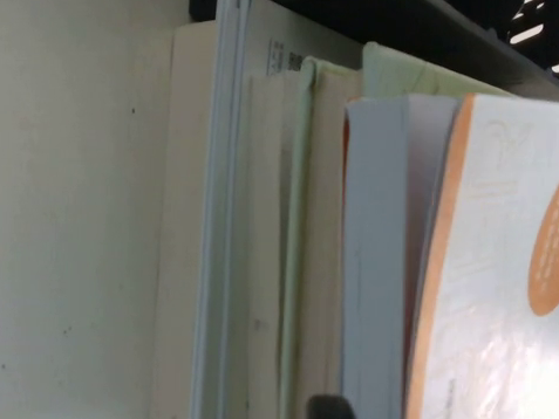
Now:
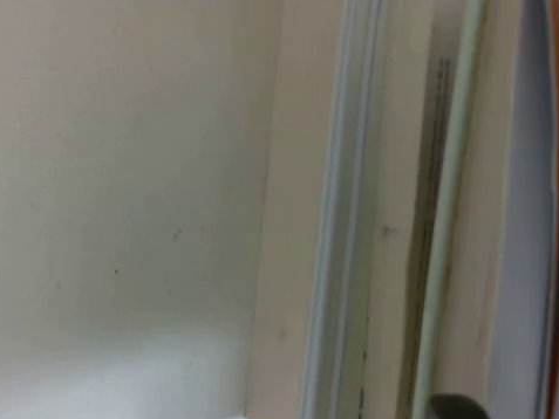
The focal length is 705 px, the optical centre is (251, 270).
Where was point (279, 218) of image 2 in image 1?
[170, 315]
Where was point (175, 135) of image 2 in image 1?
[67, 244]
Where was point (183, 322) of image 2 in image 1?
[77, 412]
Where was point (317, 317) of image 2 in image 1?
[197, 403]
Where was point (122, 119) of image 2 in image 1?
[16, 232]
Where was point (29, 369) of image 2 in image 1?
out of view
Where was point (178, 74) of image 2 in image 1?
[70, 193]
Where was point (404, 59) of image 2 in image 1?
[264, 178]
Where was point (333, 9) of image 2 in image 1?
[208, 138]
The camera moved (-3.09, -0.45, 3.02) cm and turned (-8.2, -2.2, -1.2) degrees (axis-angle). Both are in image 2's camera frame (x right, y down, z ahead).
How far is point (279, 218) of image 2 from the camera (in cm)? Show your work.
Same point in image 1: (170, 315)
Lens distortion: small
Without the rotation = (170, 315) rotated by (8.2, 2.2, 1.2) degrees = (197, 213)
Parallax in x = 197 − 279 = -82 px
Pixels from centre = 197 − 251 = -54 px
Depth = (focal length × move right − pixels from centre × move ahead) / parallax = (705 × (-3.09) − (-54) × 3.02) / (-82) = (-2178.45 − (-163.08)) / (-82) = -2015.37 / (-82) = 24.6 cm
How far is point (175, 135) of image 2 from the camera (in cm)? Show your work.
Same point in image 1: (67, 244)
Lens distortion: small
Without the rotation = (67, 244) rotated by (8.2, 2.2, 1.2) degrees = (95, 139)
Parallax in x = 95 − 175 = -80 px
Pixels from centre = 95 − 251 = -156 px
Depth = (focal length × move right − pixels from centre × move ahead) / parallax = (705 × (-3.09) − (-156) × 3.02) / (-80) = (-2178.45 − (-471.12)) / (-80) = -1707.33 / (-80) = 21.3 cm
